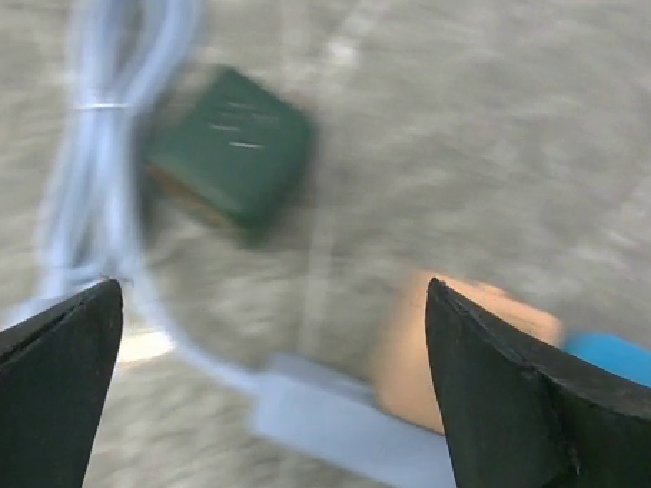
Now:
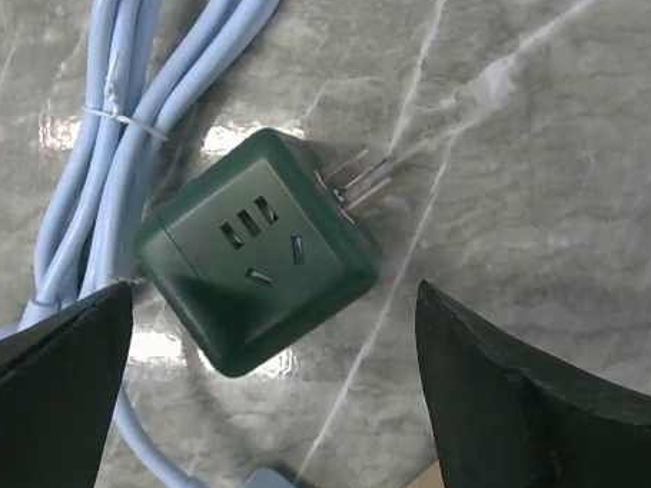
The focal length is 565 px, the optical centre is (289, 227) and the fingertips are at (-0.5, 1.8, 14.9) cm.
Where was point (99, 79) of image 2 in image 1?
[82, 88]
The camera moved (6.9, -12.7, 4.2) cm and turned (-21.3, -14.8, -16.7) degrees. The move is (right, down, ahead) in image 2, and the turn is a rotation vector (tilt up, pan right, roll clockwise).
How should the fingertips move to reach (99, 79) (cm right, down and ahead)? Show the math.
Match in image 1: (82, 88)
Lens distortion: small
Without the rotation = (82, 88) rotated by (21.3, 14.8, 16.7) degrees = (300, -196)
Shift in y = -196 - 79 = -275 px
Pixels from centre = -196 - 227 = -423 px
Depth = (focal length · move down - pixels from centre · move ahead) / shift = (565 · (-12.7) - (-423) · 4.2) / (-275) = (-7175.5 - (-1776.6)) / (-275) = -5398.9 / (-275) = 19.6 cm
Right of the camera = (x - centre x) · depth / focal length = (99 - 289) · 19.6 / 565 = -6.6 cm
Down from the camera = (y - centre y) · depth / focal length = (79 - 227) · 19.6 / 565 = -5.1 cm
Offset = (right, down, depth) - fingertips = (-6.6, -5.1, 19.6) - (-0.5, 1.8, 14.9) = (-6.1, -6.9, 4.7) cm
Between the fingers? no
